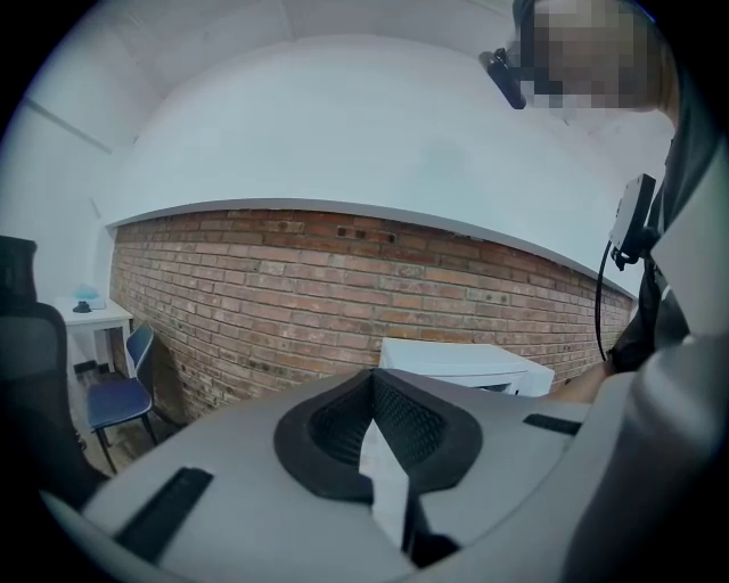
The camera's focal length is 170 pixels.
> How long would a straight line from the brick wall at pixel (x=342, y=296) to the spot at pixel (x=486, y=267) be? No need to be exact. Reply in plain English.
Measured point to point, the brick wall at pixel (x=342, y=296) and the spot at pixel (x=486, y=267) are 629 mm apart.
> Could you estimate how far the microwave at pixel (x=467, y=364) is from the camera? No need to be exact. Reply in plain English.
The distance from the camera to the microwave at pixel (x=467, y=364) comes out to 367 mm.
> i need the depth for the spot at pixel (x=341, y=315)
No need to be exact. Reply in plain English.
The scene depth at the spot at pixel (x=341, y=315) is 646 mm.
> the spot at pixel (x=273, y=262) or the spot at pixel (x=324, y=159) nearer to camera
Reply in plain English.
Of the spot at pixel (x=324, y=159) and the spot at pixel (x=273, y=262), the one nearer the lens is the spot at pixel (x=324, y=159).
